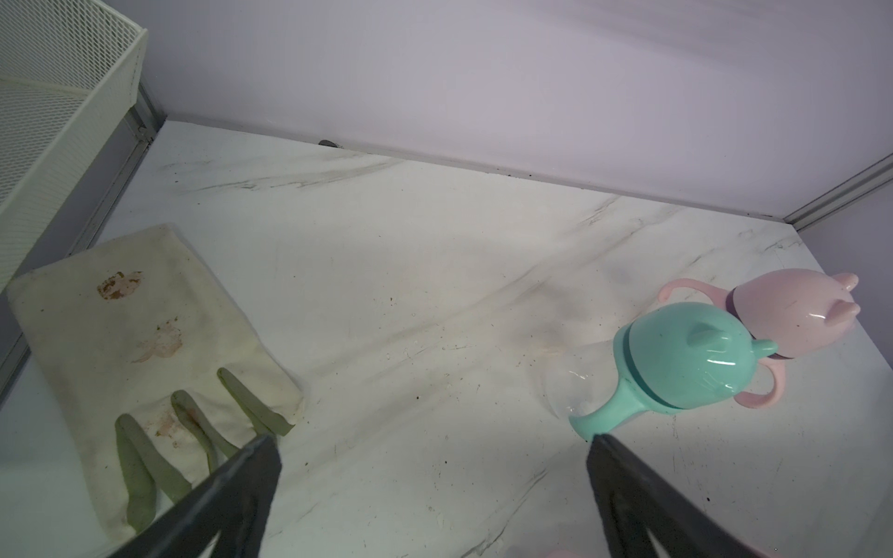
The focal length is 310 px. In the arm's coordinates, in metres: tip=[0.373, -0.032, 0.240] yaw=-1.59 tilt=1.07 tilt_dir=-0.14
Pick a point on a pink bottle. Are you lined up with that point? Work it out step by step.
Pink bottle: at (795, 307)
Spot straight below the gripper: (383, 482)
Error right in the image ≈ 0.307 m
Error up in the image ≈ 0.110 m
Image right, in the arm's axes = (cos(yaw), sin(yaw)) = (cos(-1.59), sin(-1.59)) = (-0.019, -1.000)
Image up, in the arm's axes = (-sin(yaw), cos(yaw)) = (1.000, -0.019)
Move = error right * image right + error up * image up = 0.307 * (-0.019, -1.000) + 0.110 * (1.000, -0.019) = (0.104, -0.309) m
New position = tip + move = (0.373, -0.032) + (0.104, -0.309) = (0.477, -0.341) m
Length of the move = sqrt(0.104^2 + (-0.309)^2) = 0.326 m
Lined up (within 0.02 m)? 0.326 >= 0.02, so no
